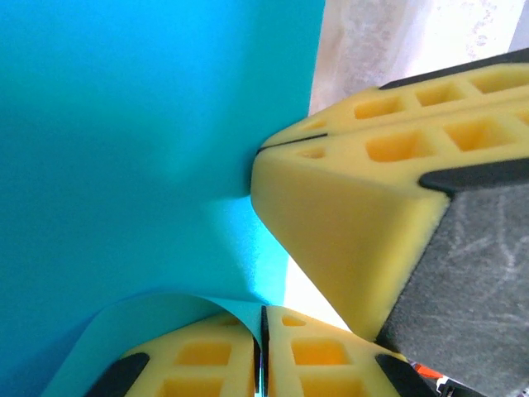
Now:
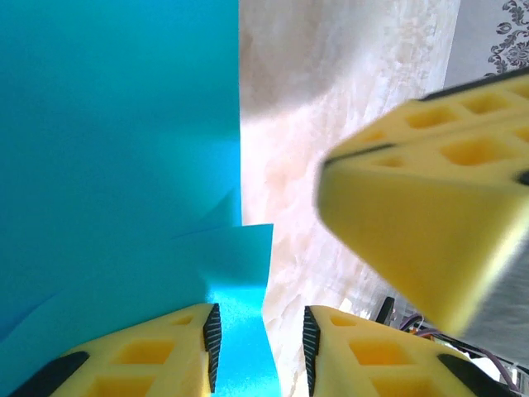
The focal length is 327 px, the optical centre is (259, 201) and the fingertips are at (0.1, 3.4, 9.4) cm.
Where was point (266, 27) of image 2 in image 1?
[357, 22]
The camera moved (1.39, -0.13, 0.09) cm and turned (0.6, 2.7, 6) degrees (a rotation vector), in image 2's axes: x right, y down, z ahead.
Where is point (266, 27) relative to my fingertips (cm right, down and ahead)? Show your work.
Match in image 1: (357, 22)
Lens distortion: small
With the camera's turn undone = (357, 22) rotated by (-0.6, -2.7, -6) degrees = (321, 20)
Shift in x = 321 − 266 = 55 px
Pixels from centre = 321 − 259 = 62 px
Depth = (focal length × move right − pixels from centre × move ahead) ÷ shift = (327 × 1.39 − 62 × 0.09) ÷ 55 = (454.53 − 5.58) ÷ 55 = 448.95 ÷ 55 = 8.2 cm
Right of the camera = (x − centre x) × depth ÷ focal length = (266 − 259) × 8.2 ÷ 327 = 0.2 cm
Down from the camera = (y − centre y) × depth ÷ focal length = (27 − 201) × 8.2 ÷ 327 = -4.4 cm
From the fingertips = (right, down, depth) − fingertips = (0.2, -4.4, 8.2) − (0.1, 3.4, 9.4) = (0.1, -7.8, -1.2) cm
Is that point where the fingertips would close? no
